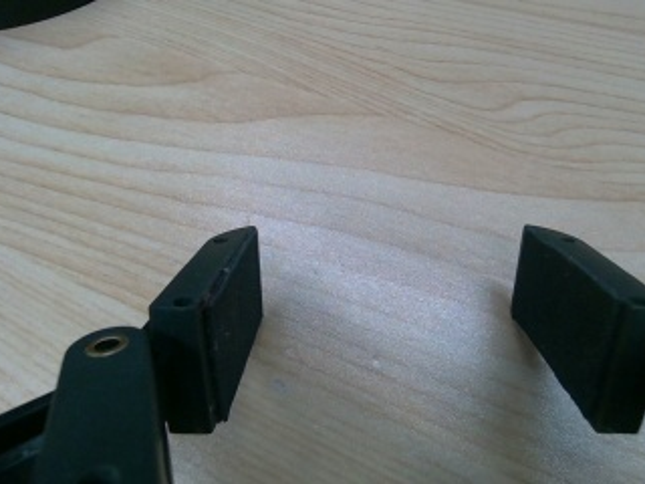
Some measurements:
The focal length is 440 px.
[request] Guess how far pixel (204, 214) is from the lens. (Unit: centimetres)
[reply] Approx. 12.5 cm.
[request] How far into the scene is pixel (619, 452), counting from the camera (centimetres)?
[reply] Approx. 8.7 cm.
[request] Pixel (523, 351) — depth (centimetres)?
[reply] Approx. 9.9 cm.
[request] Is it more than 30 cm from the camera to pixel (512, 79)?
[reply] No.
[request] Tell me the distance between pixel (275, 323) and pixel (204, 214). (Unit: centimetres)
[reply] Approx. 3.9 cm.
[request] Taking depth into account, what's the distance between pixel (426, 436) and pixel (512, 79) (centimetres)?
[reply] Approx. 11.4 cm.
[request] If you stretched a string from pixel (315, 454) straight to pixel (619, 452), how long would it be (centimetres)?
[reply] Approx. 6.4 cm.
[request] Checking: how far is pixel (275, 323) from my camera right now (centimetres)?
[reply] Approx. 10.8 cm.
